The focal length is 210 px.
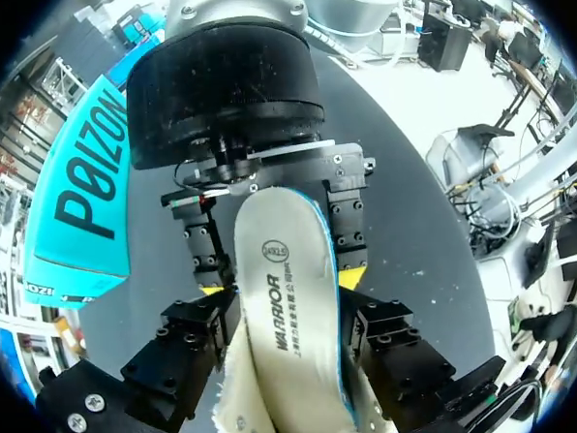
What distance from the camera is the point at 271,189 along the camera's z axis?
3.91 inches

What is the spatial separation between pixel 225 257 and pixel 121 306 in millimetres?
230

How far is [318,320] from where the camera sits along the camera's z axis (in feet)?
0.311

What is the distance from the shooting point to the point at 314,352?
94mm

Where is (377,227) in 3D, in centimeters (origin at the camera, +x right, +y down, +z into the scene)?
(8.0, 1.0, 17.4)

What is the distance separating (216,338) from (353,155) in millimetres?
111

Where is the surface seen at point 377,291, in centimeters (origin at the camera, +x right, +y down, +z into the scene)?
(7.6, 6.4, 15.7)

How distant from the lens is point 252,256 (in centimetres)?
10.7

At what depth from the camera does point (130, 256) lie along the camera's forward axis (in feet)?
0.727

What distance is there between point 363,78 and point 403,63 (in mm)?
571

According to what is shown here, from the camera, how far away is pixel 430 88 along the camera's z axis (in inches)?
43.41

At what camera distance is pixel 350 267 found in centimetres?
12.4

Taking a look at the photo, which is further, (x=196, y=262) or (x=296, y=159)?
(x=196, y=262)

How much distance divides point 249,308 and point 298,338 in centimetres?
3.4

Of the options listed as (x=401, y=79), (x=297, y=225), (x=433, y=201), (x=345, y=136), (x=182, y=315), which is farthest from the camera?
(x=401, y=79)

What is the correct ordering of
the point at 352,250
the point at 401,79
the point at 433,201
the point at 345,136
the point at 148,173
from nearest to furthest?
the point at 352,250 → the point at 433,201 → the point at 345,136 → the point at 148,173 → the point at 401,79

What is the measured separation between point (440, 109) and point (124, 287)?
5.912 ft

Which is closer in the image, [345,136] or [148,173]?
[345,136]

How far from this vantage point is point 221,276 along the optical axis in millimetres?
130

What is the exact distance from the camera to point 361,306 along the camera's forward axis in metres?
0.082

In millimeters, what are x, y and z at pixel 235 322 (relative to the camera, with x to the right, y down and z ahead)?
(-29, 58, 100)

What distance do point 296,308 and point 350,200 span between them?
0.068 meters
